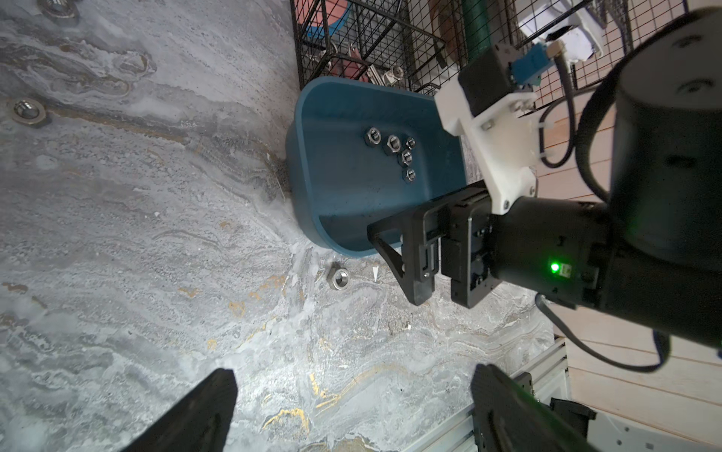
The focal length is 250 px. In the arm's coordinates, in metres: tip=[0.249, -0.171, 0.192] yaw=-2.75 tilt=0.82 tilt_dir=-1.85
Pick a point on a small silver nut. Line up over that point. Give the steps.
Small silver nut: at (372, 137)
Where the gripper would land: (251, 311)
Offset right in the image: about 0.139 m
Offset up in the image: about 0.197 m
Image right, in the arm's axes = (cos(yaw), sin(yaw)) = (cos(-2.75), sin(-2.75)) = (-0.924, -0.382)
Image up, in the arm's axes = (-sin(yaw), cos(yaw)) = (0.382, -0.924)
Move = offset right * image right + offset up * image up = 0.139 * (-0.924, -0.382) + 0.197 * (0.382, -0.924) = (-0.053, -0.235) m
New position = tip + move = (0.249, -0.171) + (-0.053, -0.235) = (0.196, -0.406) m
Distance to move = sqrt((-0.053)^2 + (-0.235)^2) = 0.241 m
Lined up to begin with (within 0.02 m)? 0.241 >= 0.02, so no
